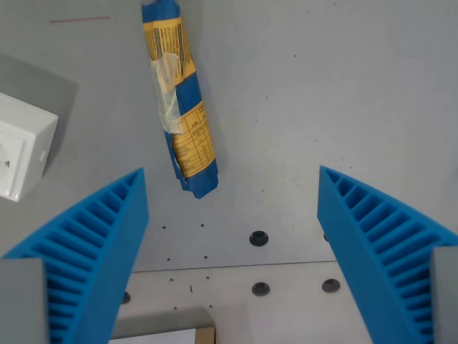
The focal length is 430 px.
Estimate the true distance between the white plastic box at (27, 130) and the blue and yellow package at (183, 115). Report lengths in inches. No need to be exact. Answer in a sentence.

The blue and yellow package at (183, 115) lies at a distance from the white plastic box at (27, 130) of about 4 inches.

